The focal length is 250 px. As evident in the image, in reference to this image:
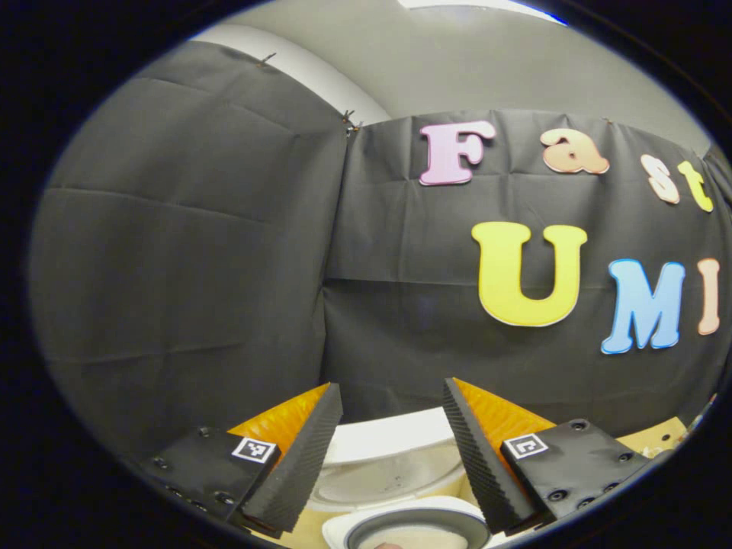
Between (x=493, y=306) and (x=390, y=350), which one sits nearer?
(x=493, y=306)

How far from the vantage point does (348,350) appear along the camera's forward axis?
82.4 centimetres

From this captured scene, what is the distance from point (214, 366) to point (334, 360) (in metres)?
0.444

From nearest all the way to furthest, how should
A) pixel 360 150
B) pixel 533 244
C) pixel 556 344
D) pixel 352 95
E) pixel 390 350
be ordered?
pixel 556 344 < pixel 533 244 < pixel 390 350 < pixel 360 150 < pixel 352 95

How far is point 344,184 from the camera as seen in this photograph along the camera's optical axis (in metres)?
1.030

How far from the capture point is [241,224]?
0.621 m

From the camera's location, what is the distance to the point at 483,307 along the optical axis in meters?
0.656

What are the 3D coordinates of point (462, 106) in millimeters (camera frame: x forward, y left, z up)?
(2025, -1061, 2245)

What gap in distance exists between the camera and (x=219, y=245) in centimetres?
56.2

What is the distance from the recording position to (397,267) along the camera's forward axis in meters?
0.817

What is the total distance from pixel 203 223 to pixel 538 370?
1.042 meters

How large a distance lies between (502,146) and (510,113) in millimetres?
271

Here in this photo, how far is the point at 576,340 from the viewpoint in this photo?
49.1 cm

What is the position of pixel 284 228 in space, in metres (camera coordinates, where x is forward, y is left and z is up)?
(0.750, 0.266, 0.169)

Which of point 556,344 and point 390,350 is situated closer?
point 556,344

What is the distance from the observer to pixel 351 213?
973 millimetres

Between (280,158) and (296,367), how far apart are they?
0.808 meters

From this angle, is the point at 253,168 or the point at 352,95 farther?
the point at 352,95

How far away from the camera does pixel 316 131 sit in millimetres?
882

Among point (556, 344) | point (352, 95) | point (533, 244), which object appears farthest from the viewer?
point (352, 95)

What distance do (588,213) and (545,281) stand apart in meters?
0.326

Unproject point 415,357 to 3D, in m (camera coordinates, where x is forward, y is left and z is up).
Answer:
(0.723, -0.153, -0.302)

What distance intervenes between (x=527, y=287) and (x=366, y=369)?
60.8cm
